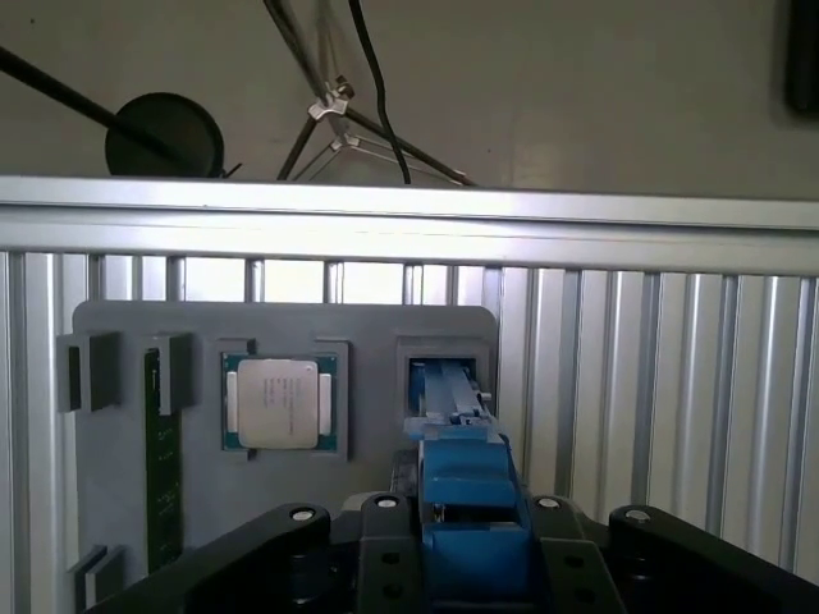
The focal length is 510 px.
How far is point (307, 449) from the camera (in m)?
0.241
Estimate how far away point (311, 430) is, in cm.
23.5
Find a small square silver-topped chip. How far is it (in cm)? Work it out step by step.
Pixel: (277, 390)
Edge pixels: (277, 360), (277, 448)
Size in the image = 448 - 360 = 88 px
Real size ≈ 4.1 cm
Distance = focal length × real size / size in the image = 510 × 4.1 / 88 = 23.8 cm
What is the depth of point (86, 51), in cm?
106.6
